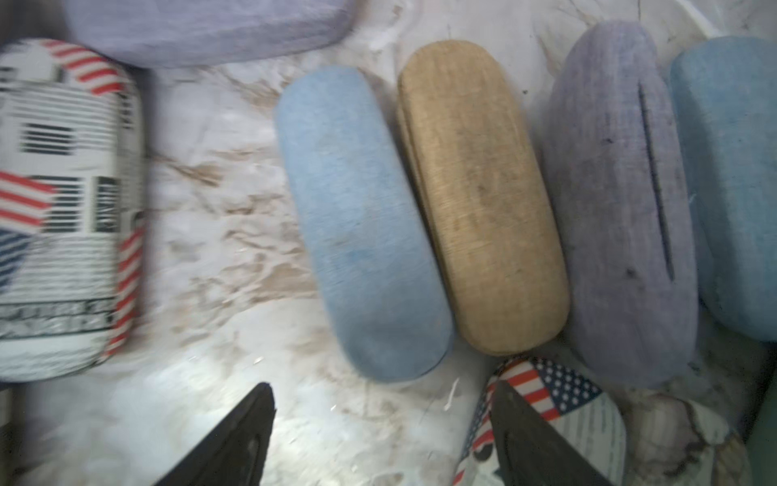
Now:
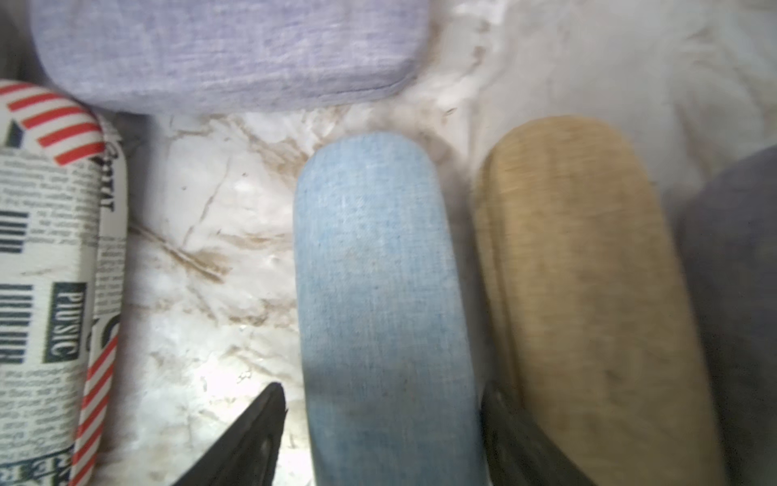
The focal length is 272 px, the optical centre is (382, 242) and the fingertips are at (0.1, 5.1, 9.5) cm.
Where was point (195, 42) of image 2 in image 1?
[188, 5]
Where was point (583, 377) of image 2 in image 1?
[464, 192]
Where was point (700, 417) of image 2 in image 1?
[539, 209]
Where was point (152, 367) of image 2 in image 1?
[169, 252]
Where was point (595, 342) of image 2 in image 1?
[470, 170]
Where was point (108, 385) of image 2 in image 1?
[137, 263]
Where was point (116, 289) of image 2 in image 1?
[138, 191]
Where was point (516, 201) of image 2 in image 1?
[416, 93]
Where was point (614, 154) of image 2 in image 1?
[477, 58]
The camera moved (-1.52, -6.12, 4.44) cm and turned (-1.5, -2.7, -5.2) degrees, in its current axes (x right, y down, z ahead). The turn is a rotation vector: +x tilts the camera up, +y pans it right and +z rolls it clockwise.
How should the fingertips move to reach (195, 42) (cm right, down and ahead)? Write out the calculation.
Same point in image 1: (188, 5)
Lens distortion: small, but non-square pixels can throw off triangulation
Estimated depth: about 10.4 cm
Right of the camera: about -7.2 cm
Down from the camera: about -7.1 cm
Offset = (right, down, depth) - fingertips = (-7.2, -7.1, 10.4) - (0.1, 5.1, 9.5) = (-7.3, -12.2, 0.9) cm
Between the fingers? no
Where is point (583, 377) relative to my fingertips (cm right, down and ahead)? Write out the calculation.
Same point in image 1: (464, 192)
Lens distortion: small, but non-square pixels can throw off triangulation
Estimated depth: about 8.5 cm
Right of the camera: about 6.3 cm
Down from the camera: about 3.9 cm
Offset = (right, down, depth) - fingertips = (6.3, 3.9, 8.5) - (0.1, 5.1, 9.5) = (6.2, -1.2, -1.0) cm
Between the fingers? no
